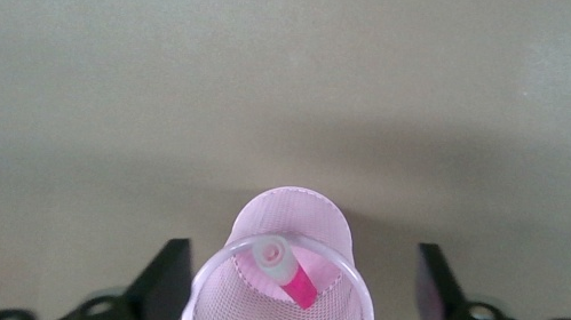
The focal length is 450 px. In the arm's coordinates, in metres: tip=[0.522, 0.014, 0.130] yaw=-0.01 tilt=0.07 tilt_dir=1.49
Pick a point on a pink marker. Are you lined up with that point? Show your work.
Pink marker: at (274, 256)
Where the gripper would land: (309, 236)
Gap right in the picture ≈ -0.017 m
Gap up in the picture ≈ -0.008 m
Picture right, in the arm's axes = (cos(yaw), sin(yaw)) = (cos(-0.01), sin(-0.01)) = (1.000, -0.010)
Picture up, in the arm's axes = (-sin(yaw), cos(yaw)) = (0.010, 1.000)
Move = gap right × picture right + gap up × picture up = -0.017 × (1.000, -0.010) + (-0.008) × (0.010, 1.000) = (-0.017, -0.008) m
Goal = tip + move = (0.522, 0.014) + (-0.017, -0.008) = (0.505, 0.006) m
Length of the move = √((-0.017)² + (-0.008)²) = 0.019 m
Lined up (within 0.02 m)? 0.019 < 0.02, so yes
